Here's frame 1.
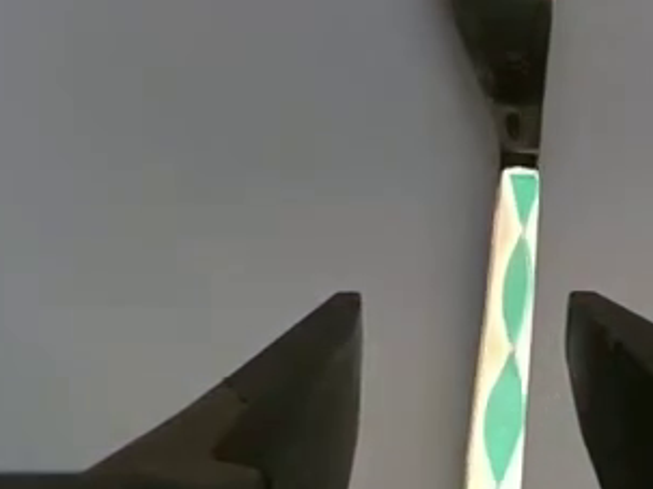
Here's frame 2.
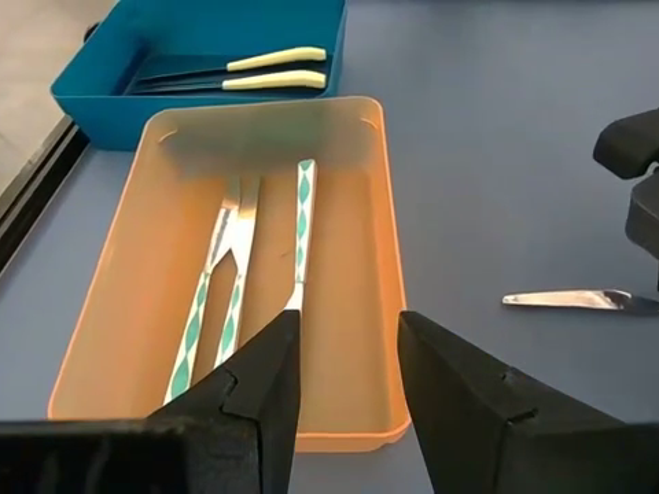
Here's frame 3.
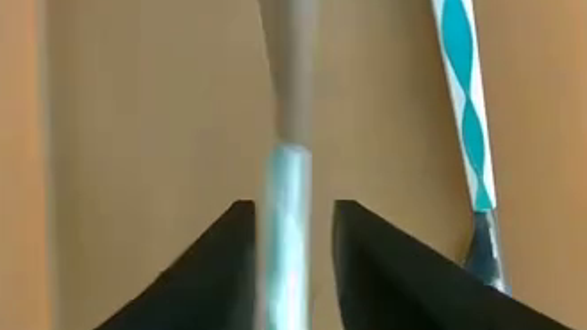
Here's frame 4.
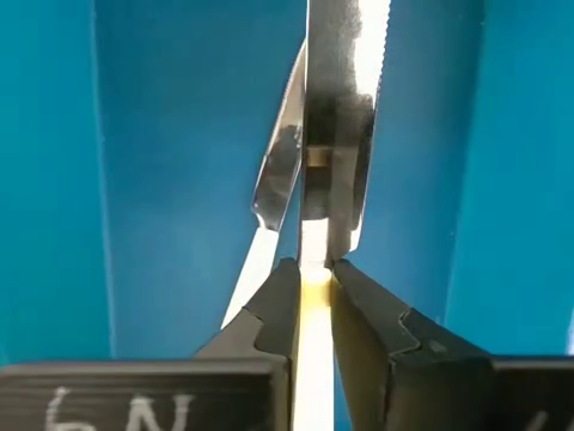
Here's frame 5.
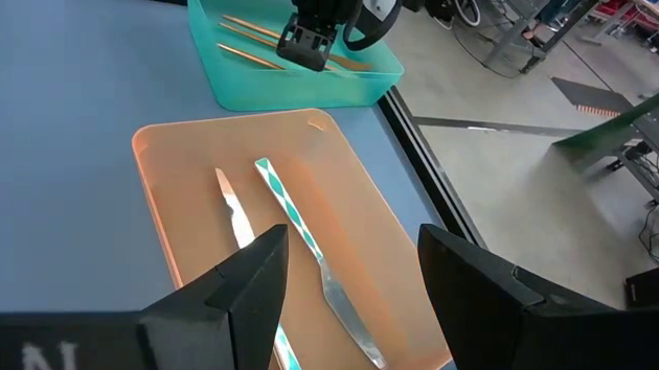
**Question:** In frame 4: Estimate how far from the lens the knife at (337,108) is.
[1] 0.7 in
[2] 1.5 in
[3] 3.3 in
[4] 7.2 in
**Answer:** [3] 3.3 in

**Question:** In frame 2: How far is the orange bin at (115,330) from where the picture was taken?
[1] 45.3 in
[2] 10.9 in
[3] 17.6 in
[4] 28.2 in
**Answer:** [2] 10.9 in

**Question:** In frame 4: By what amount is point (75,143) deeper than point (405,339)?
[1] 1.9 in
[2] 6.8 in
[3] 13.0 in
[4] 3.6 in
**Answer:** [4] 3.6 in

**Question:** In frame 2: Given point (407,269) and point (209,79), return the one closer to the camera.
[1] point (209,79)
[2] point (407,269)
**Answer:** [2] point (407,269)

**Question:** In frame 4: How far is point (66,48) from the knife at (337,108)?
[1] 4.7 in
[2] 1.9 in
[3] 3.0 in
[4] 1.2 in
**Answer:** [1] 4.7 in

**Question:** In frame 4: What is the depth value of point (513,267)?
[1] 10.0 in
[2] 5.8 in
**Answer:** [2] 5.8 in

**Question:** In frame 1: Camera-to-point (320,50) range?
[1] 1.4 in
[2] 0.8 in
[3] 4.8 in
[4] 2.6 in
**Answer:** [3] 4.8 in

